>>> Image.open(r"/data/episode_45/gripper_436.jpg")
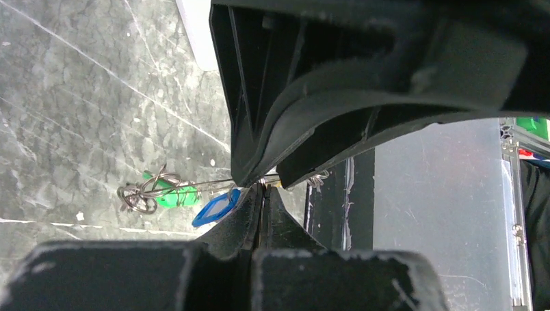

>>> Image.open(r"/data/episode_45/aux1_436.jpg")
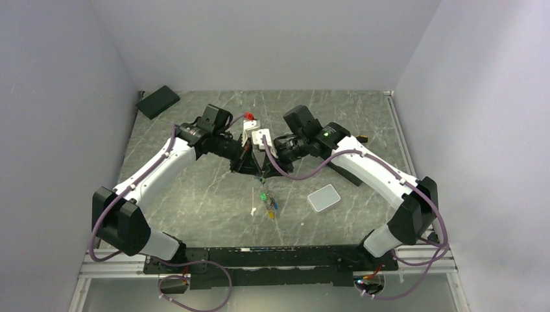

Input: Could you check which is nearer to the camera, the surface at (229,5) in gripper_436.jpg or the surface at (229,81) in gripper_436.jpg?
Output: Measured from the camera, the closer of the surface at (229,5) in gripper_436.jpg and the surface at (229,81) in gripper_436.jpg is the surface at (229,5) in gripper_436.jpg.
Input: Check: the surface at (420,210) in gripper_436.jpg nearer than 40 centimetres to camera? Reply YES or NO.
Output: NO
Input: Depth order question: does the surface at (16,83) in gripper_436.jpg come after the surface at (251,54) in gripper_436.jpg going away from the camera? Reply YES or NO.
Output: YES
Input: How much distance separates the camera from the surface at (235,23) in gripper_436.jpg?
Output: Looking through the camera, the surface at (235,23) in gripper_436.jpg is about 9.3 centimetres away.
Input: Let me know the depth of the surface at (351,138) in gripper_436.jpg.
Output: The surface at (351,138) in gripper_436.jpg has a depth from the camera of 10.7 centimetres.
